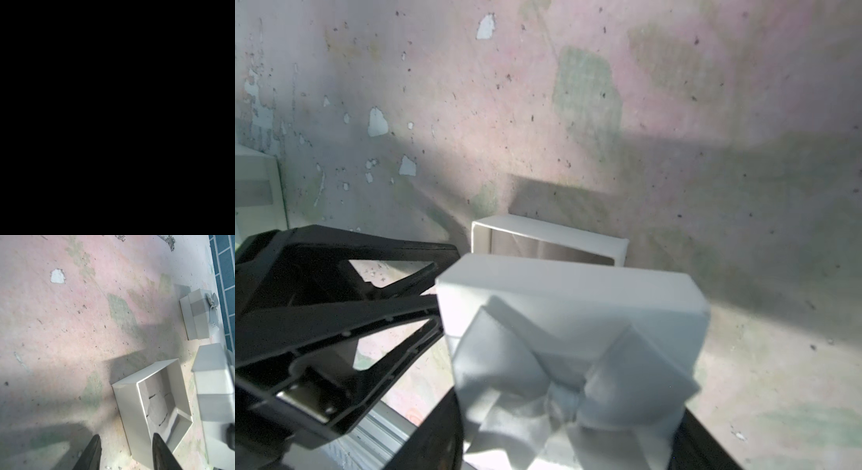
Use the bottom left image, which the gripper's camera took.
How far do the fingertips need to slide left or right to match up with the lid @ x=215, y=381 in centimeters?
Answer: Right 5.6 cm.
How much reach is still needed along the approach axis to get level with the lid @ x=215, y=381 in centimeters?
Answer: 0.6 cm.
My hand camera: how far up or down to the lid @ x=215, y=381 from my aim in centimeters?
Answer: Up 4.0 cm.
